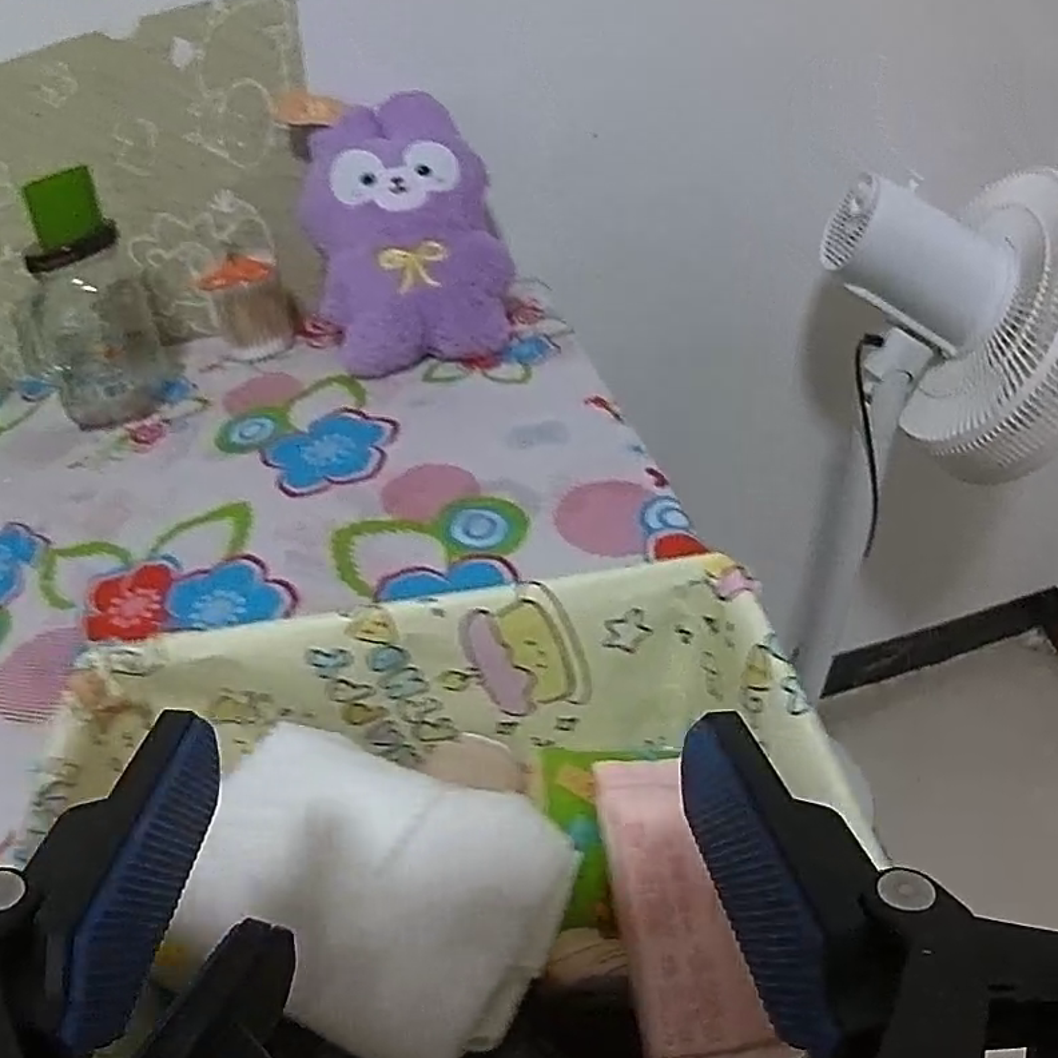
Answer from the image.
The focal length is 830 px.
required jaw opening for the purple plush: 4.7 in.
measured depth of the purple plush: 21.4 in.
